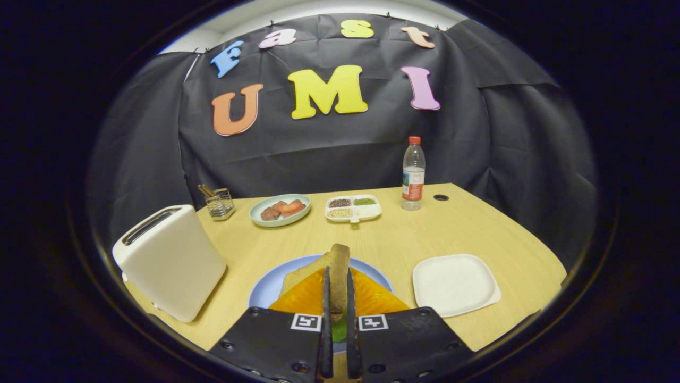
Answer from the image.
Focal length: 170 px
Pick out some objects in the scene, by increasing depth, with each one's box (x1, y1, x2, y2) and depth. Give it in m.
white square plate: [413, 254, 501, 318]; 0.195 m
blue plate: [248, 254, 393, 353]; 0.209 m
plastic bottle: [402, 136, 426, 210]; 0.435 m
metal wire basket: [205, 188, 235, 221]; 0.472 m
white divided tray: [325, 195, 381, 223]; 0.473 m
orange letter: [212, 84, 264, 136]; 0.637 m
yellow letter: [288, 65, 368, 119]; 0.639 m

